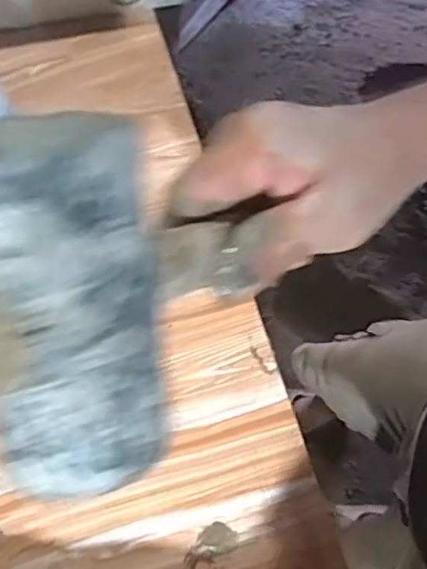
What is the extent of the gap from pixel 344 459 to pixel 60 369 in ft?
4.259

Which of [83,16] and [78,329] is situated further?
[83,16]

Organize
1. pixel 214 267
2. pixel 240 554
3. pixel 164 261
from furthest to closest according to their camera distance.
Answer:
1. pixel 240 554
2. pixel 214 267
3. pixel 164 261

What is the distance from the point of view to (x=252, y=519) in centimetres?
39.7

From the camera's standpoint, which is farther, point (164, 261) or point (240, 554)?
point (240, 554)

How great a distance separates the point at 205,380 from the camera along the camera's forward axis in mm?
427

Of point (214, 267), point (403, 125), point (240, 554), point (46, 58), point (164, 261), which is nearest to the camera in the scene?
point (164, 261)

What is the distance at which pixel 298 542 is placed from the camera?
398 millimetres

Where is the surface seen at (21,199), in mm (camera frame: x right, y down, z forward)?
(-50, -22, 139)

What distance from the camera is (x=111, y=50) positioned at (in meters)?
0.521

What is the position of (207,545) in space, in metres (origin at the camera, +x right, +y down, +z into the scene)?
(-0.005, 0.188, 0.388)

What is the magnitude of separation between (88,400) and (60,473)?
0.080 ft

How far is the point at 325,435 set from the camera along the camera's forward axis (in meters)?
1.346

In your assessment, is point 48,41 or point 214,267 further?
point 48,41

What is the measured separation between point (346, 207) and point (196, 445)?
0.774 ft

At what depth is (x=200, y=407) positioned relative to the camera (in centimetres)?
42.0

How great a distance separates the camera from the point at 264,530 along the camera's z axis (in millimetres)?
396

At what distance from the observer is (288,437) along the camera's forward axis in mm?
420

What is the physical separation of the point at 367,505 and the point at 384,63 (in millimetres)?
1135

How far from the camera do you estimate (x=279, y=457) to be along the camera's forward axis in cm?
41.5

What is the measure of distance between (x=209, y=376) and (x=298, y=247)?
0.709ft

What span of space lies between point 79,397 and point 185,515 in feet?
0.908

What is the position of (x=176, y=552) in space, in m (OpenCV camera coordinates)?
(-0.027, 0.193, 0.385)
